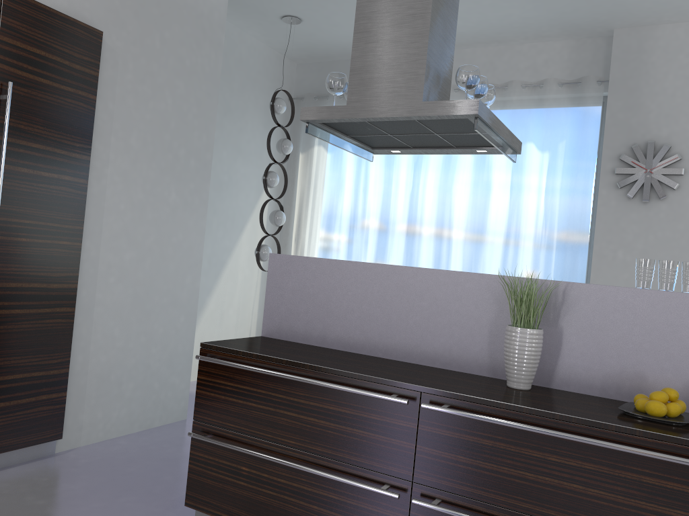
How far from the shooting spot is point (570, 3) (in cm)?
472

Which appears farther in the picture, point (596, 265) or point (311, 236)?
point (311, 236)

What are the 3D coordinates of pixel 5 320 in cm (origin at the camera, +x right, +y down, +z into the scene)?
(-178, 33, 312)

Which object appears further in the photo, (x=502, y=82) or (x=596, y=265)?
(x=502, y=82)

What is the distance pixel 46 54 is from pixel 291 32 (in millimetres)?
3122

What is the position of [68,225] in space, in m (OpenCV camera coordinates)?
(-1.57, -0.19, 3.40)

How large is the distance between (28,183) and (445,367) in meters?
2.36

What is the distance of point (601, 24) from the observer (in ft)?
16.5

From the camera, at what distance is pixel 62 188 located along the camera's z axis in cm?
335

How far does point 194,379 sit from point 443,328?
3.72 metres

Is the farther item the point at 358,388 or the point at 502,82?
the point at 502,82

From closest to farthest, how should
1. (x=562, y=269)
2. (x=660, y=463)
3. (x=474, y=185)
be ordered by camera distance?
(x=660, y=463)
(x=562, y=269)
(x=474, y=185)

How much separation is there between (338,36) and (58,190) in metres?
3.49

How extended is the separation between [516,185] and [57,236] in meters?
3.89

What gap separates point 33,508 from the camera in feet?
9.17

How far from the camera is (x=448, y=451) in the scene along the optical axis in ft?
7.16

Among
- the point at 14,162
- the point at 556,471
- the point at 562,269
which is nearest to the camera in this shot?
the point at 556,471

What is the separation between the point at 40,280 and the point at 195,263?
128 centimetres

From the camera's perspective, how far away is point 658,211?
16.0 feet

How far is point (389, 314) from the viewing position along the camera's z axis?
2.84m

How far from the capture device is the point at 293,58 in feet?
21.9

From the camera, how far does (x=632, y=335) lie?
7.67ft

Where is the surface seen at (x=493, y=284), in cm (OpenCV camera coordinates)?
(65, 12, 261)
